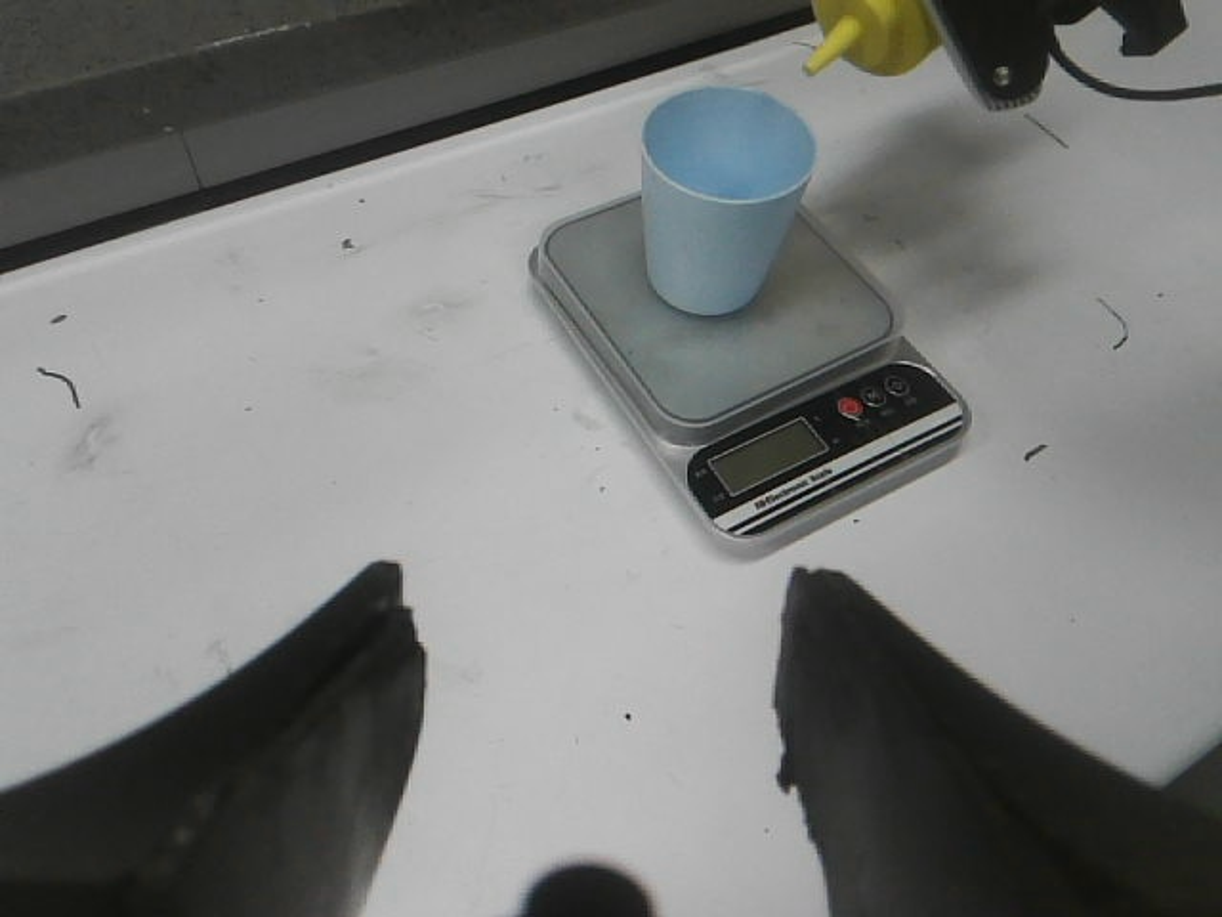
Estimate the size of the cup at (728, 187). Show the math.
Actual span ≈ 9.9 cm
Opposite edges: (728, 88), (728, 312)
Span in pixels = 312 − 88 = 224 px
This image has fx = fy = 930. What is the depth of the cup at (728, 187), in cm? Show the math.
Distance from the camera = focal length × actual span / span in pixels = 930 × 9.9 / 224 = 41.1 cm
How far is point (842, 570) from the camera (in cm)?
41.1
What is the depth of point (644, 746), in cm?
36.4
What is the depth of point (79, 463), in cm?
42.7
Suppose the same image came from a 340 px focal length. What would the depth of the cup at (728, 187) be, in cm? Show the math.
Distance from the camera = focal length × actual span / span in pixels = 340 × 9.9 / 224 = 15.0 cm
